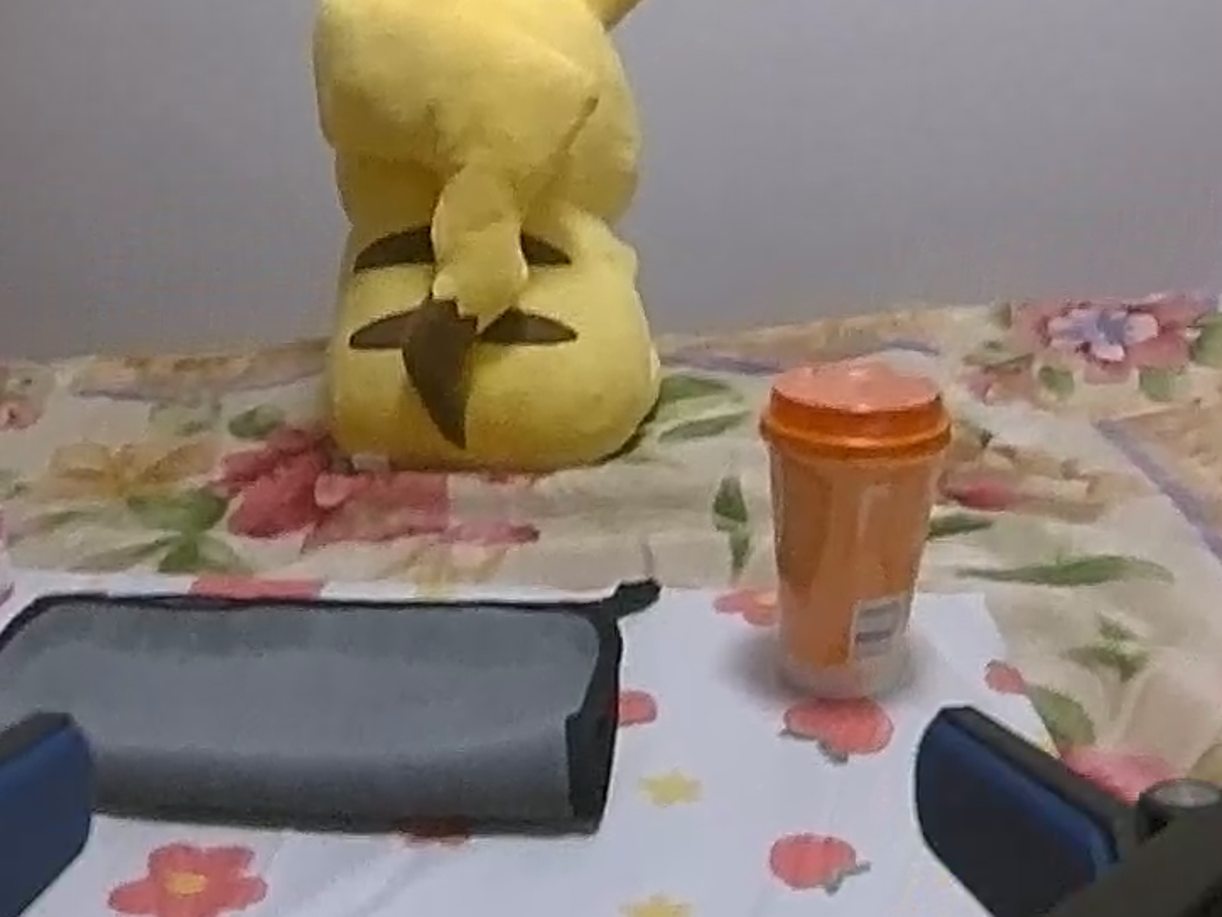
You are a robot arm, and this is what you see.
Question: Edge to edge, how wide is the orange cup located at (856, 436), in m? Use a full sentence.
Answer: The orange cup located at (856, 436) has a width of 0.066 metres.

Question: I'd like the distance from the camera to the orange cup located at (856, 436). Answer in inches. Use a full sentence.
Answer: The distance between the lens and the orange cup located at (856, 436) is 19.3 inches.

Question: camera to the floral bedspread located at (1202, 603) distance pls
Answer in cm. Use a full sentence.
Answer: The floral bedspread located at (1202, 603) lies at roughly 60.9 centimetres from the camera.

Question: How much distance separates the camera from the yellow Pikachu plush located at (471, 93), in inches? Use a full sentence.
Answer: Seen from the camera, the yellow Pikachu plush located at (471, 93) lies at a depth of 31.0 inches.

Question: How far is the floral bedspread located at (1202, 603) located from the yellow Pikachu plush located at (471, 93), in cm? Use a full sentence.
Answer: The Euclidean distance from the floral bedspread located at (1202, 603) to the yellow Pikachu plush located at (471, 93) measures 54.2 centimetres.

